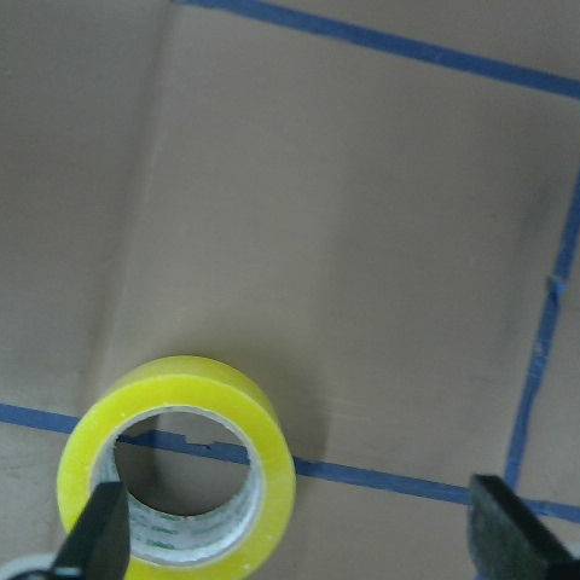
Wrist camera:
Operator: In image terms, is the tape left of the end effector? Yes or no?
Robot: yes
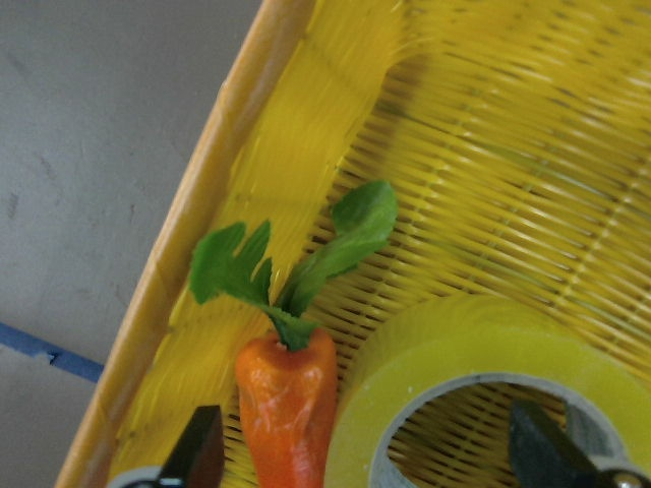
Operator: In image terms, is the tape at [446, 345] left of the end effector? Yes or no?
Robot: no
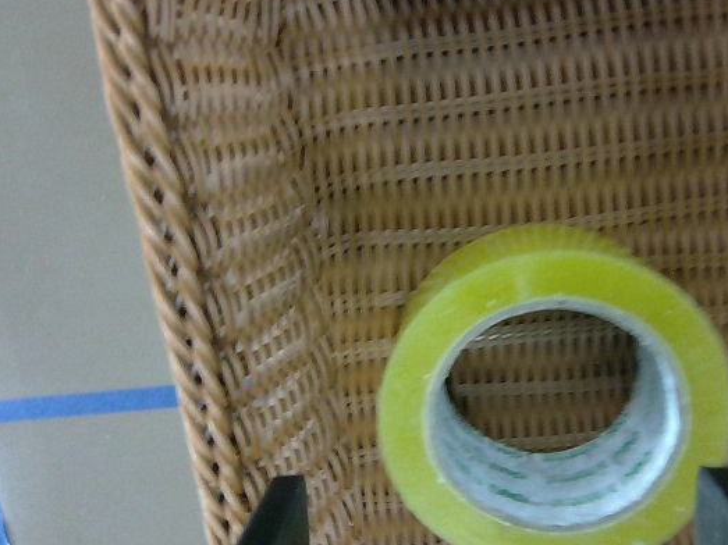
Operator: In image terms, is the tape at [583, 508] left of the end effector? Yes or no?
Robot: no
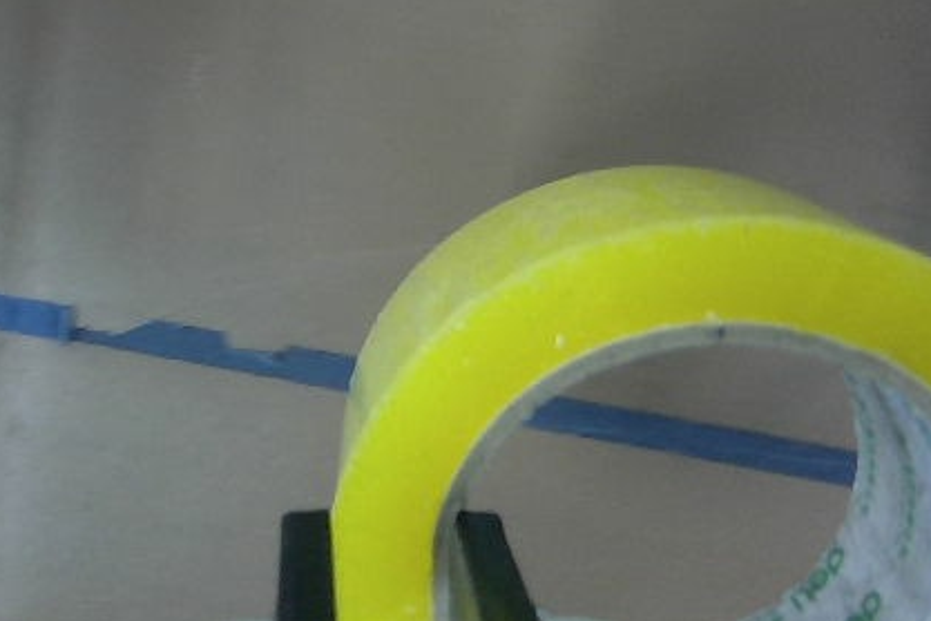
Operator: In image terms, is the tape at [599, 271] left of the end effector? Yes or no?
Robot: no
